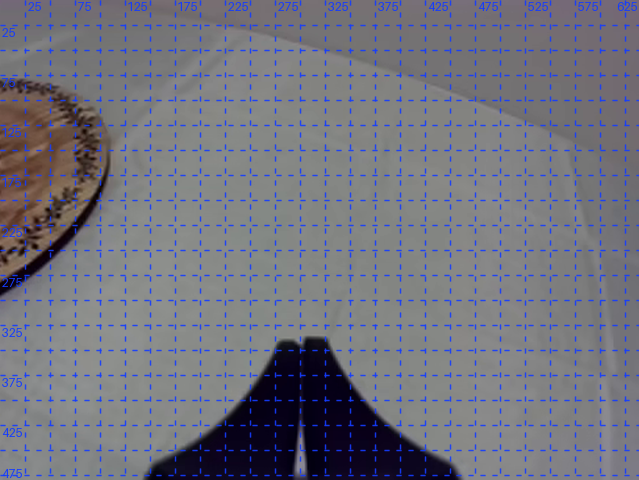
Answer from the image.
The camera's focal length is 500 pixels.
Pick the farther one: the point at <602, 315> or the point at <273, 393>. The point at <602, 315> is deeper.
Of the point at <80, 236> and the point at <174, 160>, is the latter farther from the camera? Yes.
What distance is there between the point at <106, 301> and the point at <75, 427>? 3.5 inches
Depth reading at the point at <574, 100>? Maybe 22.5 inches.
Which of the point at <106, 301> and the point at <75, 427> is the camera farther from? The point at <106, 301> is more distant.
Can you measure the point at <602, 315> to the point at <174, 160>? About 15.6 inches, straight-line.
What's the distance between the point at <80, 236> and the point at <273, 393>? Close to 11.5 inches.
